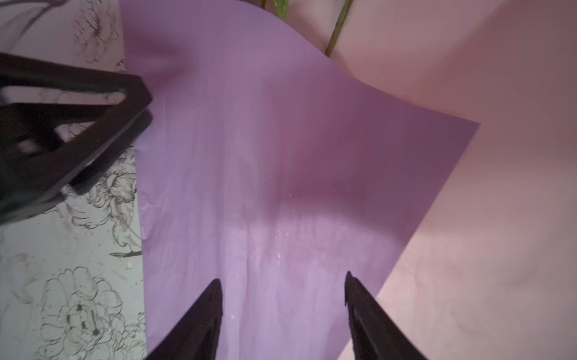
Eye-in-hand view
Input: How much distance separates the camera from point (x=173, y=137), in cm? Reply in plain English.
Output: Around 18.1 cm.
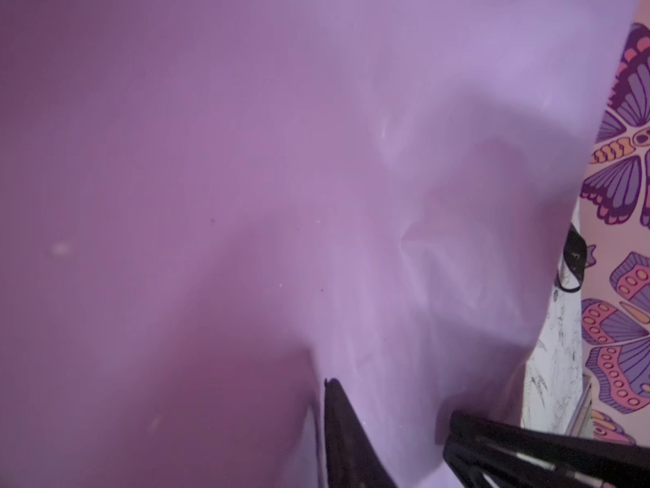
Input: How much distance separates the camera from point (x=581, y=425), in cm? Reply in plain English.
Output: Around 50.8 cm.
